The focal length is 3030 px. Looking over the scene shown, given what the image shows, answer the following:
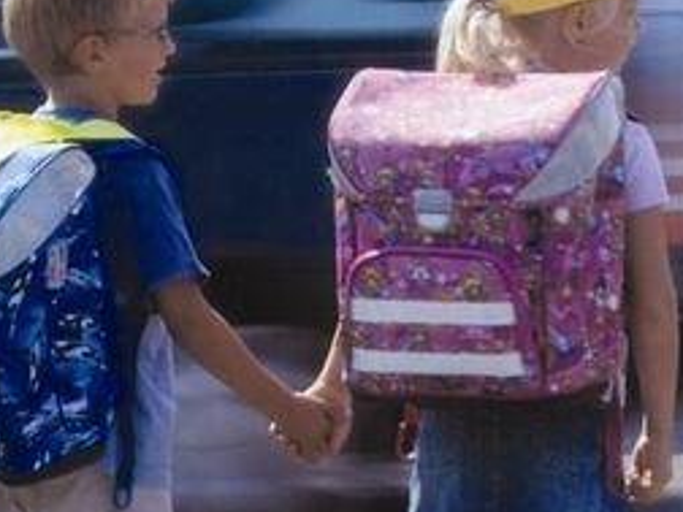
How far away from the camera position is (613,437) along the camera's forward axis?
476 cm

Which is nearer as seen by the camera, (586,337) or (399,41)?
(586,337)

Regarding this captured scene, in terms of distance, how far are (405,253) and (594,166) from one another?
1.04 ft

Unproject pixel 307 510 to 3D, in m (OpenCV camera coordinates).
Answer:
(-0.08, 0.60, 7.15)

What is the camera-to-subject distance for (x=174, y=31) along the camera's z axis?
7.17 m

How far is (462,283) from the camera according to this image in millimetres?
4518

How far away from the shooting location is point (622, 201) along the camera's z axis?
180 inches

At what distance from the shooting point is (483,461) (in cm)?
476

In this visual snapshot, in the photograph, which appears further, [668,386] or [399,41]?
[399,41]

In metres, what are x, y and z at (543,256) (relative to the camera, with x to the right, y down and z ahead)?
(0.30, 0.00, 4.51)

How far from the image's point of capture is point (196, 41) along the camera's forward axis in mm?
7159

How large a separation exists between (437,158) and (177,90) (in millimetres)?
2605

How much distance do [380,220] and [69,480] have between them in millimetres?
627

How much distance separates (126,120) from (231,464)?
836 mm

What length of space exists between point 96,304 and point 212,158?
8.14ft

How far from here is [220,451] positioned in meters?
7.04

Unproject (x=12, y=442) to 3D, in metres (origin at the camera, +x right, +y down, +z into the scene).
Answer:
(-0.49, 0.28, 4.52)

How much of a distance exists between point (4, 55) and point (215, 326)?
2.61m

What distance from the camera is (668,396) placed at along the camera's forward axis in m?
4.73

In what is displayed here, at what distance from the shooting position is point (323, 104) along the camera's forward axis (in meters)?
7.06
